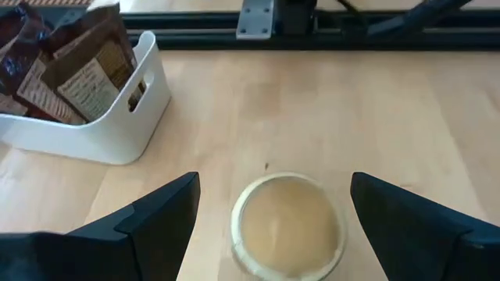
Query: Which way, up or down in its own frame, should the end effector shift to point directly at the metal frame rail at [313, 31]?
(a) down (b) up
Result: (b)
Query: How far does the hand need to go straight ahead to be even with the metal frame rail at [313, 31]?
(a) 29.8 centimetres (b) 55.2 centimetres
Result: (a)
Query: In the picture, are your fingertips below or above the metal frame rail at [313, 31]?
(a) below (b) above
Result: (a)
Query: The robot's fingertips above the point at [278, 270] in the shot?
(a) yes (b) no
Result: (a)
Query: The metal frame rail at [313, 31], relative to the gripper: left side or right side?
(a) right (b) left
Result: (a)
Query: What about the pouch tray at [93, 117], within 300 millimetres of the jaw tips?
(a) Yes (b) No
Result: (a)
